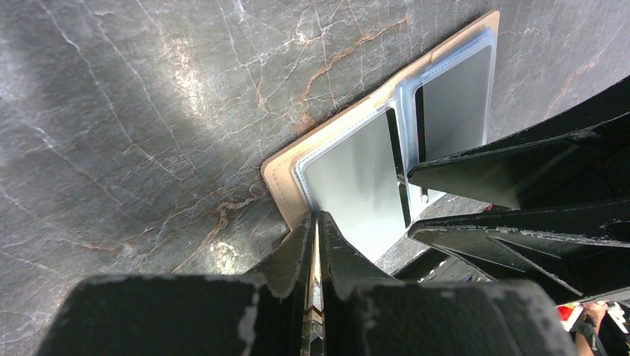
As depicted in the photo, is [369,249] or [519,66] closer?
[369,249]

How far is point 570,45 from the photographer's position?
0.28 metres

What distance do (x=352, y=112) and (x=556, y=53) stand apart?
0.24 m

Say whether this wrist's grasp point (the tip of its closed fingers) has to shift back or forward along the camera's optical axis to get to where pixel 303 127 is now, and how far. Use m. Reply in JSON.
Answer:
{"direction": "back", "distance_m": 0.018}

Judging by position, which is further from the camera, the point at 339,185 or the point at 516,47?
the point at 516,47

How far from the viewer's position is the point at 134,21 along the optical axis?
0.269ft

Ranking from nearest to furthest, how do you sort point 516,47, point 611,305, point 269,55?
point 269,55 → point 516,47 → point 611,305

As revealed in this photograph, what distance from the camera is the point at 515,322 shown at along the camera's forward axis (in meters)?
0.03

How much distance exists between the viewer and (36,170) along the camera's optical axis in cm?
8.2

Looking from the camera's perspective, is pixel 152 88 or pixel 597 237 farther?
pixel 597 237

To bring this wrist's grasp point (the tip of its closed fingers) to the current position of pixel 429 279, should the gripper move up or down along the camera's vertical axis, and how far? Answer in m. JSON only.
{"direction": "down", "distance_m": 0.073}

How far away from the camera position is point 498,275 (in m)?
0.16

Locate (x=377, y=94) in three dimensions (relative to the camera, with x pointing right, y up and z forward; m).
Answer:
(0.026, 0.039, 0.146)

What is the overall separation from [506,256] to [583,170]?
6.1 cm

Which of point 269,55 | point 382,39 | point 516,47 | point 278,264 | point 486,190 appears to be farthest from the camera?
point 516,47

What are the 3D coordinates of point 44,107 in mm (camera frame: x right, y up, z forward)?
(-67, 18, 78)

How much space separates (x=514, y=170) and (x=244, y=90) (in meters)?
0.14

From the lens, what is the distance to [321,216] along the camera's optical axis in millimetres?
135

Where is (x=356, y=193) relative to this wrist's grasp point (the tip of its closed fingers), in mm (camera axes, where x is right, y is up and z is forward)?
(20, 11, 14)

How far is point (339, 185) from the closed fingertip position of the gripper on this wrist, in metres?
0.02

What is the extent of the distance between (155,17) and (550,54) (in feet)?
0.98

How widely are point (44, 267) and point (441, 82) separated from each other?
0.596ft

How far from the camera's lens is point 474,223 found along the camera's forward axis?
0.480 ft

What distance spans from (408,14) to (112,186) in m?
0.13

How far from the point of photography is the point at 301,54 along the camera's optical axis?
0.12 meters

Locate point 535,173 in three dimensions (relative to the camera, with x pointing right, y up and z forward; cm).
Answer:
(11.3, 0.3, 16.8)

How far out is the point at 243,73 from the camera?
0.11m
